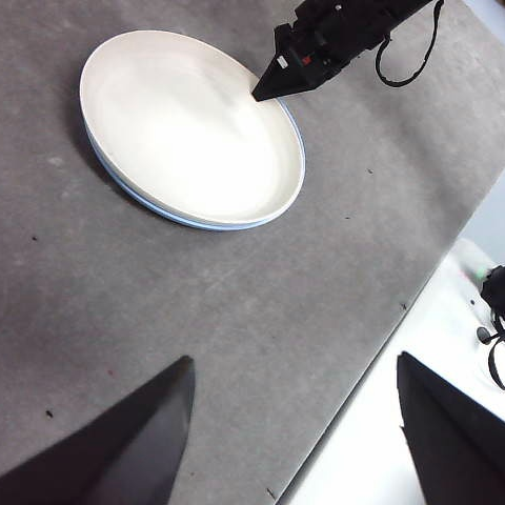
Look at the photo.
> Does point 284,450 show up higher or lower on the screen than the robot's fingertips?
In the picture, point 284,450 appears lower than the robot's fingertips.
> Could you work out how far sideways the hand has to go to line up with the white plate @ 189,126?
Approximately 0.10 meters to the left.
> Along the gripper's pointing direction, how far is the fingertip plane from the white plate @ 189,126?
I'd say 0.35 meters.
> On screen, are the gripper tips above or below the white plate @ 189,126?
The gripper tips appear below the white plate @ 189,126 in the picture.
